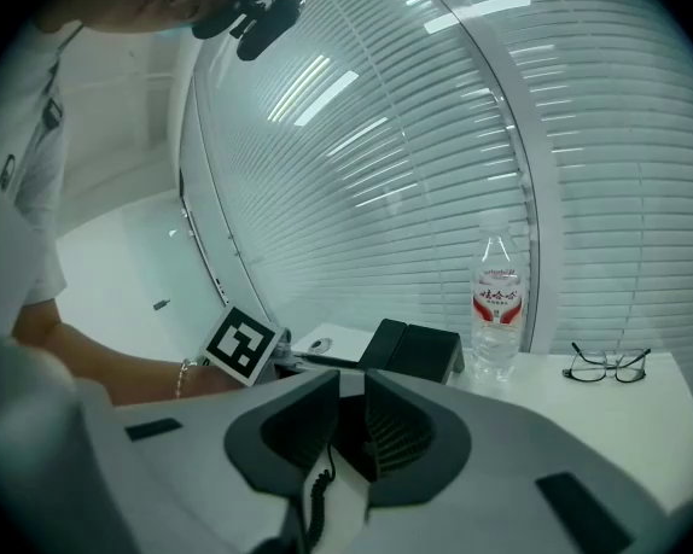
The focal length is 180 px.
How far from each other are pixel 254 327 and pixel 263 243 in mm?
586

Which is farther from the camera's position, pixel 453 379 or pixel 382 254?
pixel 382 254

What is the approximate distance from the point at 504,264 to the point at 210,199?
1283 mm

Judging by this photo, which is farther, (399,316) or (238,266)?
(238,266)

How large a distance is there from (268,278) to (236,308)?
638 mm

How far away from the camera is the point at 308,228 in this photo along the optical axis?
1.580 feet

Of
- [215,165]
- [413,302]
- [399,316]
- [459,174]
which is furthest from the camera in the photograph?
[215,165]

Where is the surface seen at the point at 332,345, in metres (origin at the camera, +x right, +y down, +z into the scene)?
(-0.035, 0.169, 0.429)

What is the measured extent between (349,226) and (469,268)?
255 mm

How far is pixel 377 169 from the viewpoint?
0.996 ft

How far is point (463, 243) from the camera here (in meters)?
0.264

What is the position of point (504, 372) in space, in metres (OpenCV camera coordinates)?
(0.226, 0.135, 0.190)

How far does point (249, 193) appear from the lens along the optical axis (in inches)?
23.73

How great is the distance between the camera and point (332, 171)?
1.192 feet

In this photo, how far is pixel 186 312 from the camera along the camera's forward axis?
2014mm

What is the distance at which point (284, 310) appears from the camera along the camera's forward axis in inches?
31.40

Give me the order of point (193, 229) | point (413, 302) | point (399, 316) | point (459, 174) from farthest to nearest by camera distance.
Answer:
1. point (193, 229)
2. point (399, 316)
3. point (413, 302)
4. point (459, 174)

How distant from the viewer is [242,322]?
162mm

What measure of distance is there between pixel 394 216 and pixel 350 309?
0.287 m

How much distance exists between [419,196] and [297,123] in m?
0.341

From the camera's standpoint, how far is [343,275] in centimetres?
47.2

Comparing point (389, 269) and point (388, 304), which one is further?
point (388, 304)

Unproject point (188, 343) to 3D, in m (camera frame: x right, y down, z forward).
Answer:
(-2.184, 0.886, 1.990)
